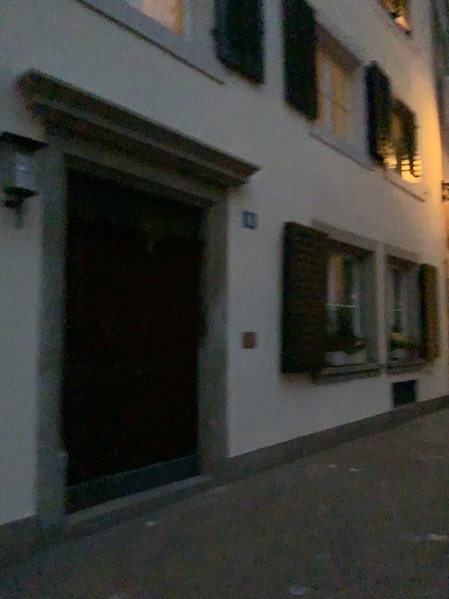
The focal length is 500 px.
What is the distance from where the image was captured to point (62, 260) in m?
3.27

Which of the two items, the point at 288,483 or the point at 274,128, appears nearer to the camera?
the point at 288,483

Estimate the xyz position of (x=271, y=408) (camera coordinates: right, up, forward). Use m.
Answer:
(0.45, -1.03, 4.74)

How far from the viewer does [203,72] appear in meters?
4.23

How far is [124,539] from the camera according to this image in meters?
3.12

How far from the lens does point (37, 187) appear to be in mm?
3034

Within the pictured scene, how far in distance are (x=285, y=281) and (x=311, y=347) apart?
0.69 meters

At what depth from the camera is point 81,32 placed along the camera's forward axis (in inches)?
130

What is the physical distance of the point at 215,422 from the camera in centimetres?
425

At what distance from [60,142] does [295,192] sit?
99.3 inches

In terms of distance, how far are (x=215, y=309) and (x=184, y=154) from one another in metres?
1.31

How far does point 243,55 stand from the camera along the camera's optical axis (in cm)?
457

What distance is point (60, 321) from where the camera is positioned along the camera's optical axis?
3.21m

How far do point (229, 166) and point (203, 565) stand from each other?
3014 mm

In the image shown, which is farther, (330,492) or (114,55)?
(330,492)

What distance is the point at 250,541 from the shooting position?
3156mm

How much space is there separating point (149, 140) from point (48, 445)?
2.16 metres

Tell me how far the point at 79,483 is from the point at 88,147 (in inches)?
88.0

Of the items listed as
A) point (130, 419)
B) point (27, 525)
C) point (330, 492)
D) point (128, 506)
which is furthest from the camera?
point (330, 492)

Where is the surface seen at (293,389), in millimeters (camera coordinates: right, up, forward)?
(678, -889, 4965)

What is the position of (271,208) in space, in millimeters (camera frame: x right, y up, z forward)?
(448, 862, 4729)

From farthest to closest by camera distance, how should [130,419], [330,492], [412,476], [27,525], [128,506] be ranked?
[412,476], [330,492], [130,419], [128,506], [27,525]

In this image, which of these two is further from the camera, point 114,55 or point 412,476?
point 412,476
